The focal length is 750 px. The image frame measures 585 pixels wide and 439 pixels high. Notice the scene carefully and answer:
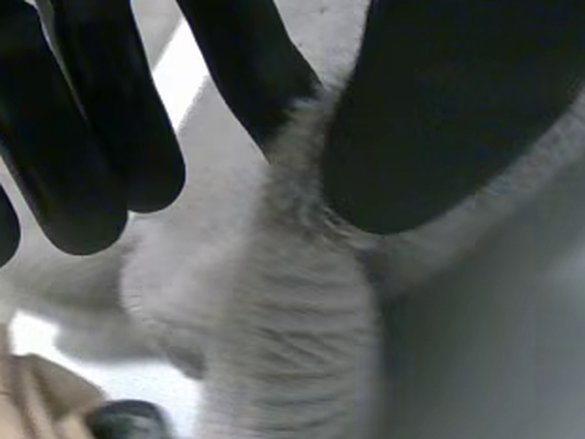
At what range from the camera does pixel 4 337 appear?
0.861 feet

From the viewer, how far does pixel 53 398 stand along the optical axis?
26.9cm

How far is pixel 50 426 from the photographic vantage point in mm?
245

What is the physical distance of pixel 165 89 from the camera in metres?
0.63

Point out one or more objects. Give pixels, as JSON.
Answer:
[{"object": "grey cloth", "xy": [286, 351]}]
